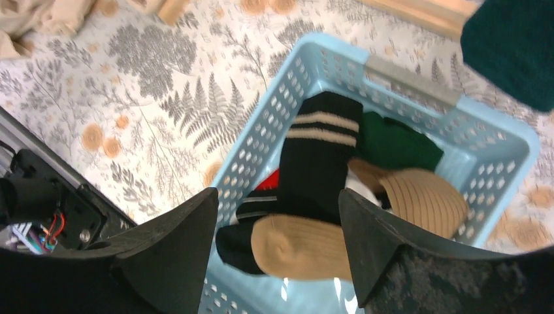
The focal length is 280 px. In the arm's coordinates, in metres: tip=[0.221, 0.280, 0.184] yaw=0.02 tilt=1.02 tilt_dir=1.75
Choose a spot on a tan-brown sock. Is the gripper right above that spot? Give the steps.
Tan-brown sock: pixel (298, 248)
Going straight down, the gripper lands at: (313, 195)
Error right in the picture ≈ -0.015 m
Error up in the picture ≈ -0.050 m
Picture right, in the arm's axes = (cos(yaw), sin(yaw)) = (cos(0.02), sin(0.02)) = (1.000, 0.020)
Picture up, in the arm's axes = (-sin(yaw), cos(yaw)) = (-0.020, 1.000)
Move = error right × picture right + error up × picture up = -0.015 × (1.000, 0.020) + (-0.050) × (-0.020, 1.000) = (-0.014, -0.050) m
New position = tip + move = (0.221, 0.280) + (-0.014, -0.050) = (0.207, 0.230) m
Distance to move = √((-0.014)² + (-0.050)²) = 0.052 m
Lined up (within 0.02 m)? 0.052 ≥ 0.02, so no
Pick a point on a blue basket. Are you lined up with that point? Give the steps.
Blue basket: pixel (487, 142)
Going straight down, the gripper lands at: (313, 195)
Error right in the picture ≈ 0.150 m
Error up in the picture ≈ 0.043 m
Picture right, in the arm's axes = (cos(yaw), sin(yaw)) = (cos(0.02), sin(0.02)) = (1.000, 0.020)
Picture up, in the arm's axes = (-sin(yaw), cos(yaw)) = (-0.020, 1.000)
Move = error right × picture right + error up × picture up = 0.150 × (1.000, 0.020) + 0.043 × (-0.020, 1.000) = (0.149, 0.046) m
New position = tip + move = (0.221, 0.280) + (0.149, 0.046) = (0.370, 0.326) m
Distance to move = √(0.149² + 0.046²) = 0.156 m
Lined up (within 0.02 m)? 0.156 ≥ 0.02, so no
